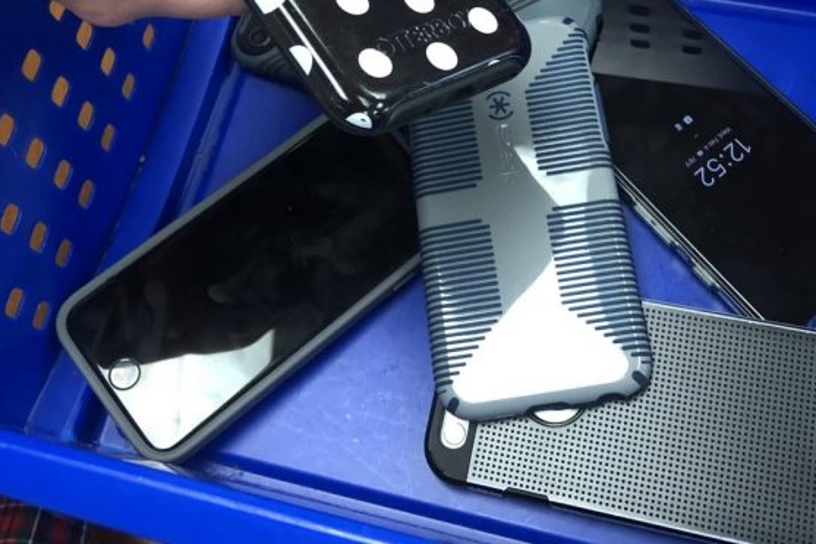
Question: camera to the gray striped phone case at [529, 226] distance pls
Measure in metres. Just the number.
Answer: 0.436

Question: does the camera sit more than 1 m from the black smartphone screen at [248, 282]
Answer: no

Question: What is the distance between the camera and the spot at pixel [473, 214]? Measure in metres. Just the number.
Answer: 0.436

Question: please estimate depth for the spot at pixel [429, 156]
Measure in metres. Just the number.
Answer: 0.444

